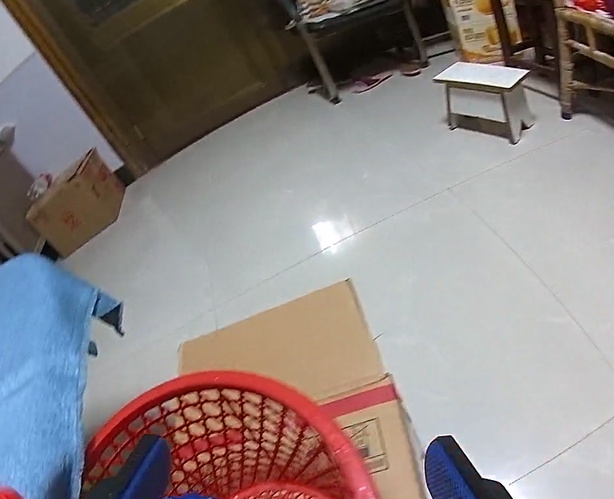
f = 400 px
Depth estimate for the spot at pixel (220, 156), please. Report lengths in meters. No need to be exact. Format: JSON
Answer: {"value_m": 2.1}
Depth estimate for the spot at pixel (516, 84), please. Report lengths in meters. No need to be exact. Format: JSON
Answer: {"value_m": 1.1}
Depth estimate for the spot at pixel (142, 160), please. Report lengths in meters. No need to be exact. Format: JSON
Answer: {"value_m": 2.4}
